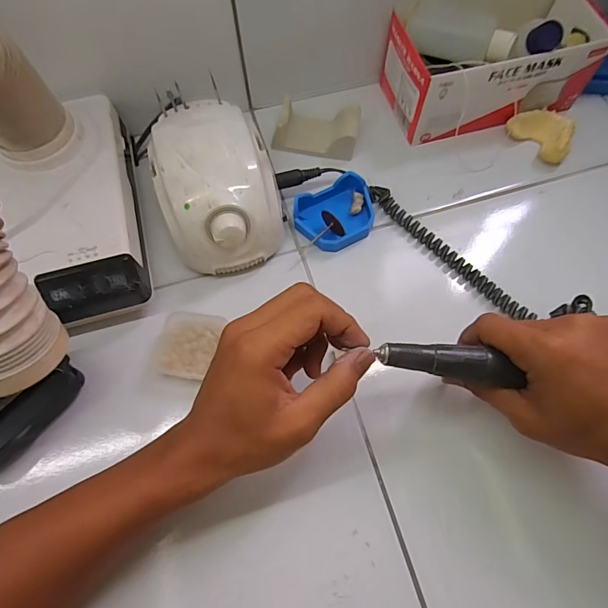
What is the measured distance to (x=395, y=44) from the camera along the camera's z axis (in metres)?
0.42

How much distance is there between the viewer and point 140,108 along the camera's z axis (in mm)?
444

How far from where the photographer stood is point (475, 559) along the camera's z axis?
309mm

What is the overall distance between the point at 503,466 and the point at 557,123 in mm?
359

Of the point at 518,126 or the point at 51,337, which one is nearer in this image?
the point at 51,337

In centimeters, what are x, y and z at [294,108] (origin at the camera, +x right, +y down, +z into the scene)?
(-1.0, -21.8, 45.6)

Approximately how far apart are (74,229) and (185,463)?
211 millimetres

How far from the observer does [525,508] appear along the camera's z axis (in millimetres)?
319

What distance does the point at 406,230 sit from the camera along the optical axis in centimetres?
40.7

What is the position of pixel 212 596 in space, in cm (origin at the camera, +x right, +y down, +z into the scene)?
(-6.4, 20.7, 29.5)

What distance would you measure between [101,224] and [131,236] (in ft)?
0.08

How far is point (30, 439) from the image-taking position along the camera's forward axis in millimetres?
337

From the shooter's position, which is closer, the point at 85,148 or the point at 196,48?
the point at 85,148

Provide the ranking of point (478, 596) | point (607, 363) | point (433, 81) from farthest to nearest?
point (433, 81)
point (478, 596)
point (607, 363)

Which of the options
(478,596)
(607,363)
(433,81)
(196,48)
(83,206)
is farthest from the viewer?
(196,48)

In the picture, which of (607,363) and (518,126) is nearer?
(607,363)

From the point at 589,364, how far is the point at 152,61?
47.4 centimetres

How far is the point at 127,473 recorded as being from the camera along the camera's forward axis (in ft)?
0.89

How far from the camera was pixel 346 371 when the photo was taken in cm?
26.3

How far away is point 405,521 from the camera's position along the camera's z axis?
0.31 meters

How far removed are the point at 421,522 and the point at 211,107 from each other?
1.274 feet

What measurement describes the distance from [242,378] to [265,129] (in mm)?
327

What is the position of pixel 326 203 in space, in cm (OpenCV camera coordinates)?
(2.3, -10.2, 41.8)
